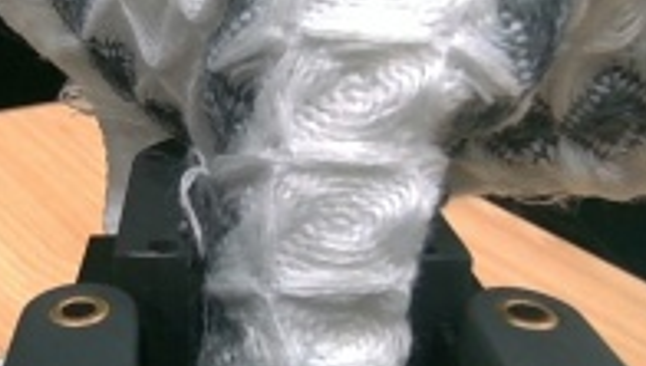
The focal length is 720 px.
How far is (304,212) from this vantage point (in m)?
0.071

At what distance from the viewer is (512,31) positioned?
0.239 feet

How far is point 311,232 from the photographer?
71 mm

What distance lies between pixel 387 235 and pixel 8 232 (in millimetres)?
358

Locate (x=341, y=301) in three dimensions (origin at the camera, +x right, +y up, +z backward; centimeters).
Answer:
(0.1, -1.2, -7.1)

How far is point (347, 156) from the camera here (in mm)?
70

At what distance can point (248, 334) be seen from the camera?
0.237 feet

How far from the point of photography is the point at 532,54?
0.074 m

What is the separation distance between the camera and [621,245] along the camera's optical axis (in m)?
1.714

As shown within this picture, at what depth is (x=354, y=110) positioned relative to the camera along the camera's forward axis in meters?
0.071

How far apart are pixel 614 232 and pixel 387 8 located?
1.774 m

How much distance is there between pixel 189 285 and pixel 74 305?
0.013 meters

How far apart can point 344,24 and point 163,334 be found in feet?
0.124

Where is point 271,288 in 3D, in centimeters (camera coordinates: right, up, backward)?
(-0.5, -1.0, -7.1)

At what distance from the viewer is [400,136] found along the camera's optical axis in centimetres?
7.1

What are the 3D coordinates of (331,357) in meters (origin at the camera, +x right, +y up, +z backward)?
(0.001, -0.017, -0.071)
